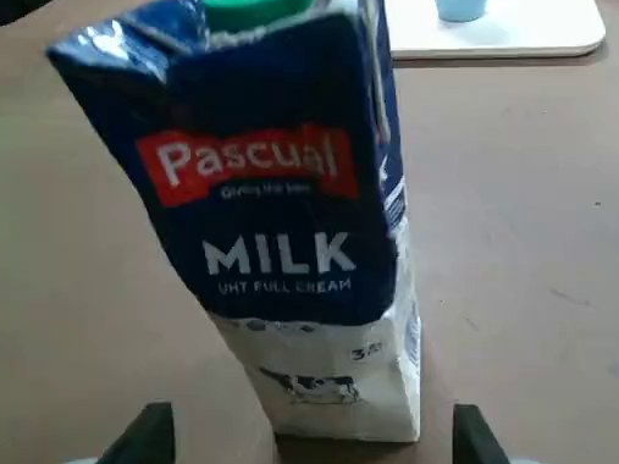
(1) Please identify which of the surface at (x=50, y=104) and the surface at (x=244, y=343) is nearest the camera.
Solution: the surface at (x=244, y=343)
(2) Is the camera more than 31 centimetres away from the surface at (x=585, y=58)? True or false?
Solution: true
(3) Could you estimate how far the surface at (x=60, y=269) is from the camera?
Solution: roughly 35.1 centimetres
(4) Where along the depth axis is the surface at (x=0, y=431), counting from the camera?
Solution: roughly 26.5 centimetres
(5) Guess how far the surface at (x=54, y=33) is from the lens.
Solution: roughly 71.0 centimetres
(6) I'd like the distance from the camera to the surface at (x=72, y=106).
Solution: roughly 53.3 centimetres
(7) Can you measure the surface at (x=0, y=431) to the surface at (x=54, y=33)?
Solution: roughly 62.6 centimetres
